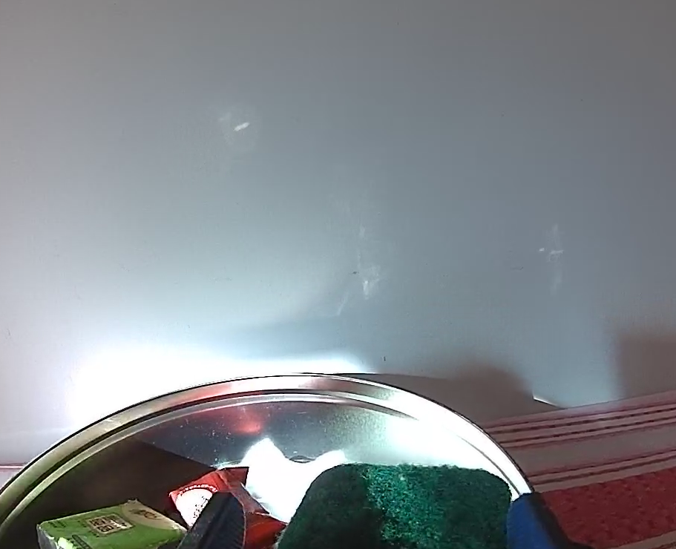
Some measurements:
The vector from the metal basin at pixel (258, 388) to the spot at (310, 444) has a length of 4.6cm.
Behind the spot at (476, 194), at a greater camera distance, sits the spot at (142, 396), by 4.0cm.
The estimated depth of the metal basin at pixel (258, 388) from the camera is 26.3cm.
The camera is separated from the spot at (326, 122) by 24.9cm.
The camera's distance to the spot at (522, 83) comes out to 24.0cm.
